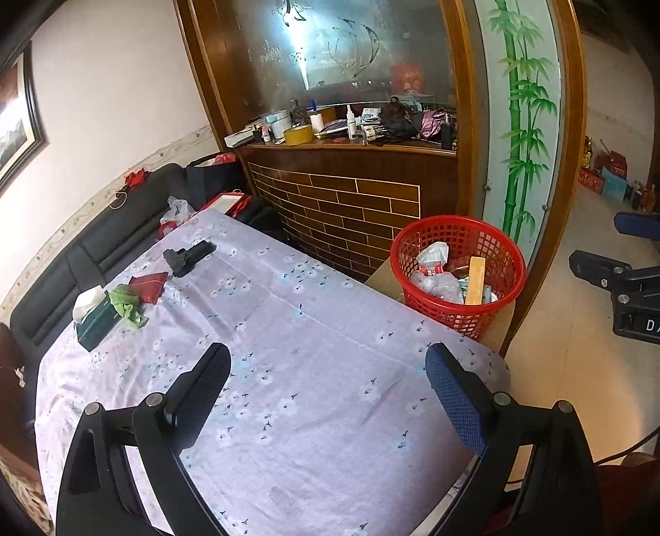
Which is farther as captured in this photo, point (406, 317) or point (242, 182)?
point (242, 182)

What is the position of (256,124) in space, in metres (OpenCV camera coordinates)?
(-0.328, -0.677, 0.971)

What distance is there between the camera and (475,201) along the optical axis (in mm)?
561

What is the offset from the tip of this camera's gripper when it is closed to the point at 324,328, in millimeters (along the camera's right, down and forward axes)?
(-5, 39, 203)

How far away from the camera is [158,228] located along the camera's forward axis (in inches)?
48.42

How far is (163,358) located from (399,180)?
693mm

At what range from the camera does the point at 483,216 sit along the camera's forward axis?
0.671 meters

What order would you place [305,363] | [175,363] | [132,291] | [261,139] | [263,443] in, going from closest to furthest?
[263,443], [305,363], [175,363], [132,291], [261,139]

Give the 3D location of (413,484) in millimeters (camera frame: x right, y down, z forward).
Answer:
(81, 202, 170)

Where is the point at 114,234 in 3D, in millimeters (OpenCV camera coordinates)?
(-1275, -233, 1097)

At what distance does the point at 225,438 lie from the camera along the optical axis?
0.241 meters

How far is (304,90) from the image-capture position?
32.41 inches

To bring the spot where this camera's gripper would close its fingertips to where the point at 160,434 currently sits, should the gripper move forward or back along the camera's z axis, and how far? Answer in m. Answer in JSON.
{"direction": "back", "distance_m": 0.081}

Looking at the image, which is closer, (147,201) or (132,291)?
(132,291)

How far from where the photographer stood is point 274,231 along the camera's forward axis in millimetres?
1191

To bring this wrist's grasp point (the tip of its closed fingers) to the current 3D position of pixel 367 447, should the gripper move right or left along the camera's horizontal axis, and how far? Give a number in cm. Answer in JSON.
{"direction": "right", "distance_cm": 4.0}

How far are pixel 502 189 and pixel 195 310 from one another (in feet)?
2.668

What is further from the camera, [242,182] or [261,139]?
[242,182]

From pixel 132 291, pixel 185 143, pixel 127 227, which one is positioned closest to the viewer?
pixel 132 291

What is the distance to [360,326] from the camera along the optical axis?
0.324 meters

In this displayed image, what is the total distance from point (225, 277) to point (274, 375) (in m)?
0.248

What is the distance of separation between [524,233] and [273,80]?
117.0 cm

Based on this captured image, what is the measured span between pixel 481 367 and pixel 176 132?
1.972 m

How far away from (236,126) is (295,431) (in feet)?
4.718

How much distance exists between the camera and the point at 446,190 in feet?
1.913

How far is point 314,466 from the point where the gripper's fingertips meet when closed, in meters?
0.182

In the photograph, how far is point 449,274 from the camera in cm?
36.1
